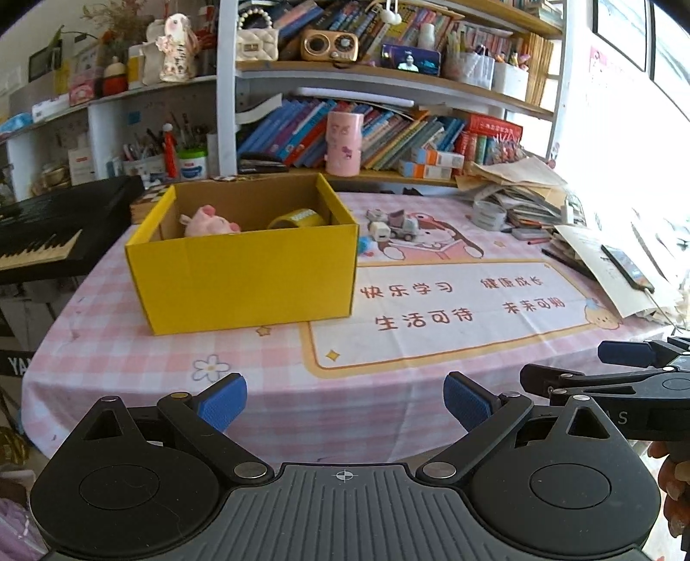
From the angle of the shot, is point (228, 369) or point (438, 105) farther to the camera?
point (438, 105)

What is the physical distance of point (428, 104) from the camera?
817mm

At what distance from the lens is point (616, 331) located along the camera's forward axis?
15.28 inches

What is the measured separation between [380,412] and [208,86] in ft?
3.268

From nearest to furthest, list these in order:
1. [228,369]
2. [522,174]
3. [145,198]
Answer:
1. [228,369]
2. [145,198]
3. [522,174]

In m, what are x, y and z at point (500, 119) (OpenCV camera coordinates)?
(0.478, -0.553, 0.807)

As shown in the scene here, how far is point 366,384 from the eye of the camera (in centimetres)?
29.7

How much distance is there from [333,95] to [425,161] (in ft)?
0.980

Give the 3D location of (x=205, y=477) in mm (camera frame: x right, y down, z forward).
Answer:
(-29, 37, 54)

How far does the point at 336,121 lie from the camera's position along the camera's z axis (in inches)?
26.69

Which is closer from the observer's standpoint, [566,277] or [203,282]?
[203,282]

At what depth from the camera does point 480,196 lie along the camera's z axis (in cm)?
75.3

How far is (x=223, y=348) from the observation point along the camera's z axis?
1.038 ft

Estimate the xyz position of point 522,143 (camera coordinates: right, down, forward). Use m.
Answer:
(0.591, -0.514, 0.870)

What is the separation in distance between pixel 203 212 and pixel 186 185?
63mm

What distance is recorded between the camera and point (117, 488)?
45 millimetres

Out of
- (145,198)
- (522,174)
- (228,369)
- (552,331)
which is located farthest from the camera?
(522,174)

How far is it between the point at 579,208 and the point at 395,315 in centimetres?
70.7

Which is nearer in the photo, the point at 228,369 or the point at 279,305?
the point at 228,369

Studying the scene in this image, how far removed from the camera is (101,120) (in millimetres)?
603

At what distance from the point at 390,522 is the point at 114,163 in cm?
103.8

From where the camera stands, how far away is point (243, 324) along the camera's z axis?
0.340 metres

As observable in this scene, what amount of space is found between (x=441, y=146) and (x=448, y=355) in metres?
0.708
